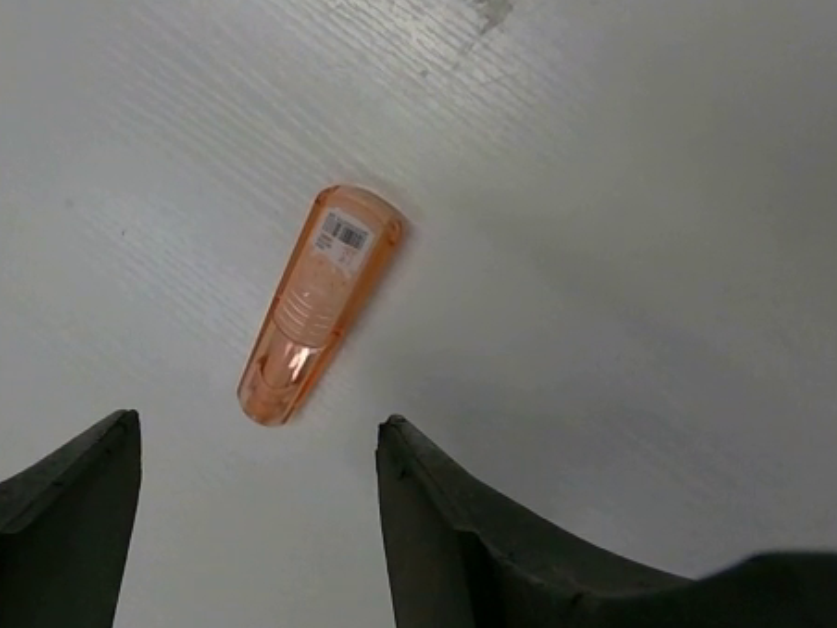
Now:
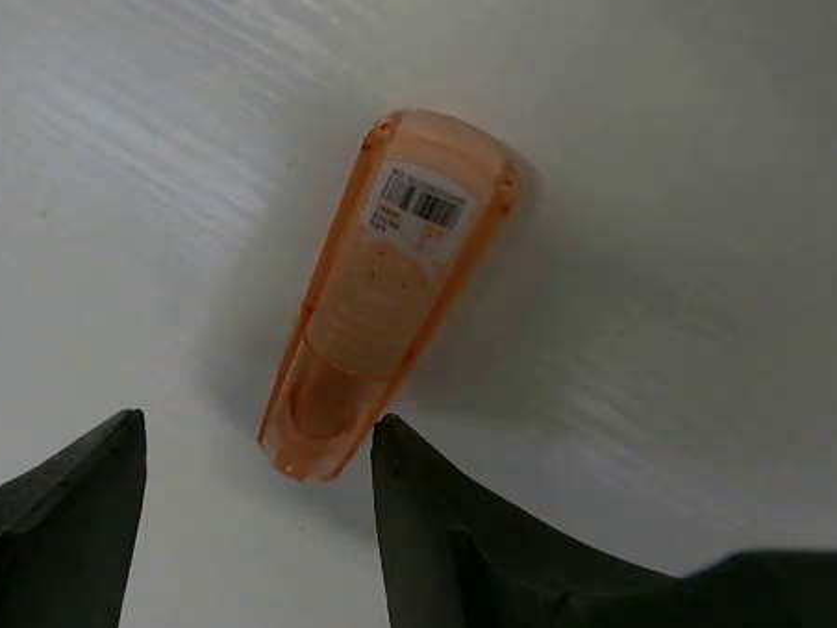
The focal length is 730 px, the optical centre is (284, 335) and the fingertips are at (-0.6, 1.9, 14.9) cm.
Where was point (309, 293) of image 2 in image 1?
[278, 288]
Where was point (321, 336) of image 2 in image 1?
[283, 318]
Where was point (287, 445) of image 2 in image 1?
[256, 396]
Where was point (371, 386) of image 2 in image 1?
[313, 351]
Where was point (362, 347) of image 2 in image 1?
[308, 324]
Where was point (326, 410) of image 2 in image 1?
[284, 369]
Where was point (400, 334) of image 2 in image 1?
[331, 315]
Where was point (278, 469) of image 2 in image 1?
[248, 415]
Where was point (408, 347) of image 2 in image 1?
[335, 324]
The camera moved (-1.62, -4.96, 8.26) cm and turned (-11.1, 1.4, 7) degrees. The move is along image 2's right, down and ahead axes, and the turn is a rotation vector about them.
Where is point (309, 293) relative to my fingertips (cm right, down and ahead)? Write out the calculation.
Same point in image 1: (278, 288)
Lens distortion: small
Corrected for the turn = (278, 288) rotated by (11.1, -1.4, -7) degrees = (245, 145)
Shift in y = 145 − 293 = -148 px
Pixels from centre = 145 − 335 = -190 px
Depth = (focal length × move down − pixels from centre × move ahead) ÷ shift = (730 × (-4.96) − (-190) × 8.26) ÷ (-148) = (-3620.8 − (-1569.4)) ÷ (-148) = -2051.4 ÷ (-148) = 13.9 cm
Right of the camera = (x − centre x) × depth ÷ focal length = (309 − 284) × 13.9 ÷ 730 = 0.5 cm
Down from the camera = (y − centre y) × depth ÷ focal length = (293 − 335) × 13.9 ÷ 730 = -0.8 cm
From the fingertips = (right, down, depth) − fingertips = (0.5, -0.8, 13.9) − (-0.6, 1.9, 14.9) = (1.1, -2.7, -1.0) cm
Between the fingers? no
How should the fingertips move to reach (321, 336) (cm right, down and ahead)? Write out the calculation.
Same point in image 1: (283, 318)
Lens distortion: small
Corrected for the turn = (283, 318) rotated by (11.1, -1.4, -7) degrees = (254, 176)
Shift in y = 176 − 336 = -160 px
Pixels from centre = 176 − 335 = -159 px
Depth = (focal length × move down − pixels from centre × move ahead) ÷ shift = (730 × (-4.96) − (-159) × 8.26) ÷ (-160) = (-3620.8 − (-1313.34)) ÷ (-160) = -2307.46 ÷ (-160) = 14.4 cm
Right of the camera = (x − centre x) × depth ÷ focal length = (321 − 284) × 14.4 ÷ 730 = 0.7 cm
Down from the camera = (y − centre y) × depth ÷ focal length = (336 − 335) × 14.4 ÷ 730 = 0.0 cm
From the fingertips = (right, down, depth) − fingertips = (0.7, 0.0, 14.4) − (-0.6, 1.9, 14.9) = (1.3, -1.9, -0.5) cm
Between the fingers? maybe
